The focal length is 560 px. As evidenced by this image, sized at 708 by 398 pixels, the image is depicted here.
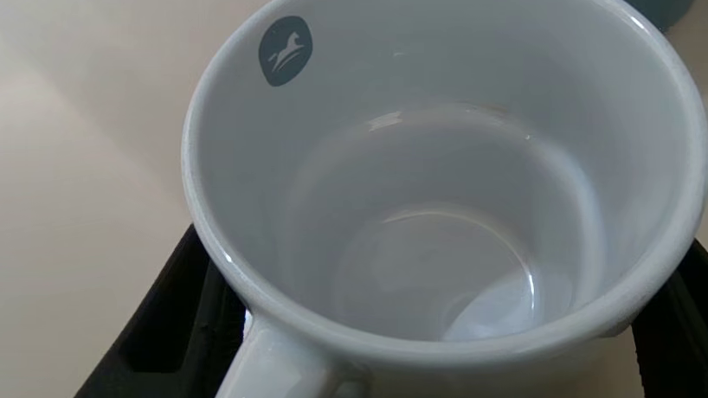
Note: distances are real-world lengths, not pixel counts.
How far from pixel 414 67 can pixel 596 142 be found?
1.54 inches

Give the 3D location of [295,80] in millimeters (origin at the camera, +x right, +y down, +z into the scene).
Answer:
(-11, -22, 108)

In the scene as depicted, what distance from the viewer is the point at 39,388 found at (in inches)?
6.08

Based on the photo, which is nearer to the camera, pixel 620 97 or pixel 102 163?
pixel 620 97

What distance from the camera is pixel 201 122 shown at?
8.9cm

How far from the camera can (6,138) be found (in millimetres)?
215

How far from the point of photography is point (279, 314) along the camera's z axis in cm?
6.8

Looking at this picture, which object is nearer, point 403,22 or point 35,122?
point 403,22

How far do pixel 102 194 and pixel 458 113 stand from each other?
12.9 cm

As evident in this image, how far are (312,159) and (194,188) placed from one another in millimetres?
40

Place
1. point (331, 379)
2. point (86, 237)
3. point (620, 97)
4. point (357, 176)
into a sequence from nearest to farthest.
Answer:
point (331, 379) < point (620, 97) < point (357, 176) < point (86, 237)

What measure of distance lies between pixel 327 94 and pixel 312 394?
0.06 m

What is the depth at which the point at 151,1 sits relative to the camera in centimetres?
25.3

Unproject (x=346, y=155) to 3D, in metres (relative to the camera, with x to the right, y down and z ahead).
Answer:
(-0.002, -0.009, 0.123)

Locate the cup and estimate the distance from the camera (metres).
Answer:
(447,177), 0.127 metres

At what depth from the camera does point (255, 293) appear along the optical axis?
7.0 centimetres

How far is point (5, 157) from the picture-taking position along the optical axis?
0.688 ft

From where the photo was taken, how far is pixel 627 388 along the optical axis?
129 millimetres
